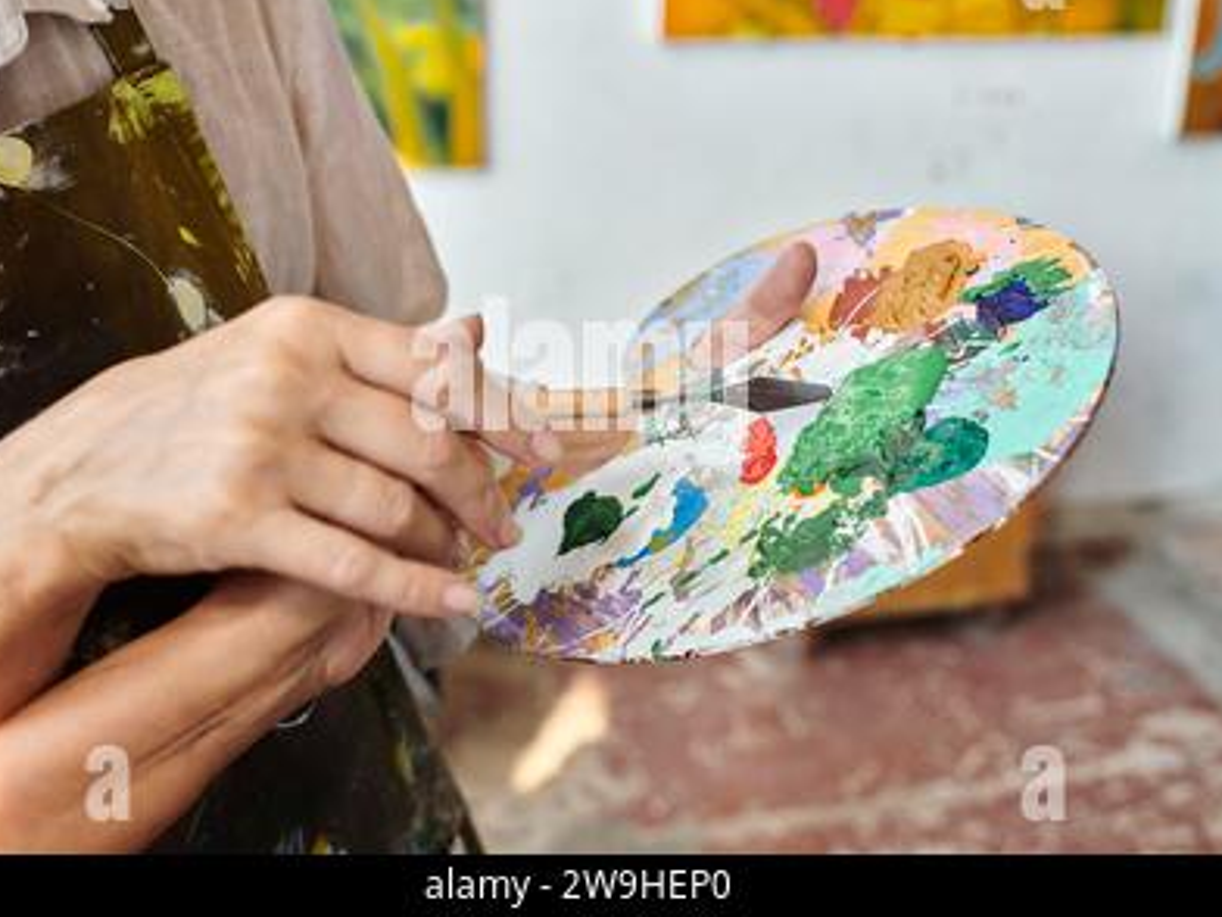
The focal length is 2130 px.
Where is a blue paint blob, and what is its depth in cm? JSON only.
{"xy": [678, 525], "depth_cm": 69.8}
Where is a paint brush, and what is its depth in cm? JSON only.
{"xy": [684, 397], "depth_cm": 75.0}
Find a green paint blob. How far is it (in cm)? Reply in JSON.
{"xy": [865, 422], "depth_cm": 67.5}
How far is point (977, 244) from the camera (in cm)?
71.5
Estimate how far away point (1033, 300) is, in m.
0.678
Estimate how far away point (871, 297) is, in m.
0.726
